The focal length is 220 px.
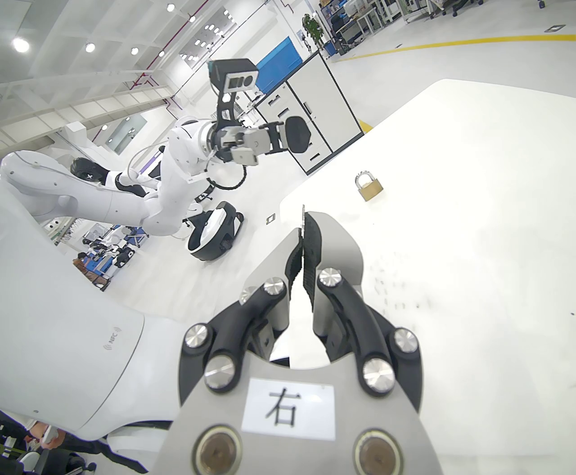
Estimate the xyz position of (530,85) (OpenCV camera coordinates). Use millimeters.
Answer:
(1523, -892, 1320)

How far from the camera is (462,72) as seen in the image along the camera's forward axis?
6.343 feet

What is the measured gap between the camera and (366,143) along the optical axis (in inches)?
24.32

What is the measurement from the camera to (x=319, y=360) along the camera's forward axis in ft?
1.01

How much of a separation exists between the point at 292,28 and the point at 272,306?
7.05m

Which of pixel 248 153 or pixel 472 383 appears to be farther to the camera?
pixel 248 153

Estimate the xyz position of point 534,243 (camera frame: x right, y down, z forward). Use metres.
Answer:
(0.267, 0.025, 0.233)

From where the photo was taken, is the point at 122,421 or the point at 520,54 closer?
the point at 122,421

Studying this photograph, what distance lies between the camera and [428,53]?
106.76 inches

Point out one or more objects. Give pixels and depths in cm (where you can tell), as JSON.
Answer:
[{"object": "padlock", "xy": [369, 186], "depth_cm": 44.7}, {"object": "key", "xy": [303, 211]}]

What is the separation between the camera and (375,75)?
11.034 ft

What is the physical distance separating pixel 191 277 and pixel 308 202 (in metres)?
2.12

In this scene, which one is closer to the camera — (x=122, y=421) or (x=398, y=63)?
(x=122, y=421)

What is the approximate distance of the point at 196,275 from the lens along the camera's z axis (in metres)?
2.19

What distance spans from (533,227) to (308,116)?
206.1cm

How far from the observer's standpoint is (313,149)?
2.22m

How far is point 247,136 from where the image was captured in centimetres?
33.9

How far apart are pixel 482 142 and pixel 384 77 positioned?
345.4 cm
